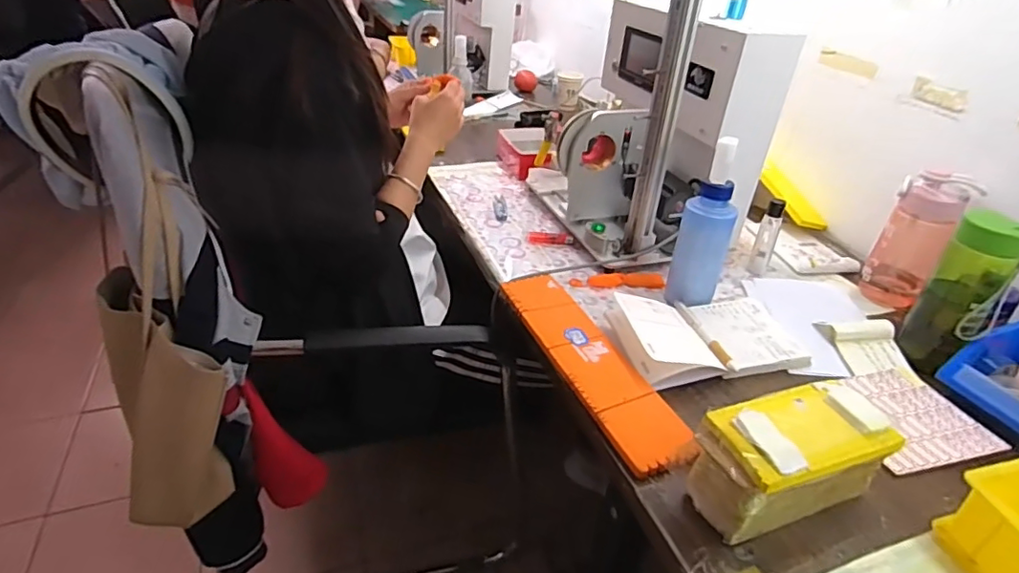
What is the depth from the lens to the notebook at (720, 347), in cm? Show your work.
Edge pixels: (617, 343), (807, 351)
Physical span across the view ≈ 23.8 cm
Span in pixels = √((807 − 617)² + (351 − 343)²) = 190 px
Focal length ≈ 560 px
Distance = focal length × physical span / span in pixels = 560 × 23.8 / 190 = 70.1 cm
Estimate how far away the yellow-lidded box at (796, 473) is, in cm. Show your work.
Edge pixels: (687, 493), (884, 415)
Physical span across the view ≈ 18.7 cm
Span in pixels = √((884 − 687)² + (493 − 415)²) = 212 px
Distance = focal length × physical span / span in pixels = 560 × 18.7 / 212 = 49.4 cm
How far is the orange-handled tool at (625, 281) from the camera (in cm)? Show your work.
Edge pixels: (586, 280), (665, 280)
Physical span across the view ≈ 11.5 cm
Span in pixels = 665 − 586 = 79 px
Distance = focal length × physical span / span in pixels = 560 × 11.5 / 79 = 81.5 cm
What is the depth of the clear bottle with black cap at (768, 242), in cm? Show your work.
Edge pixels: (779, 199), (754, 276)
Physical span across the view ≈ 12.4 cm
Span in pixels = √((779 − 754)² + (276 − 199)²) = 81 px
Distance = focal length × physical span / span in pixels = 560 × 12.4 / 81 = 85.7 cm
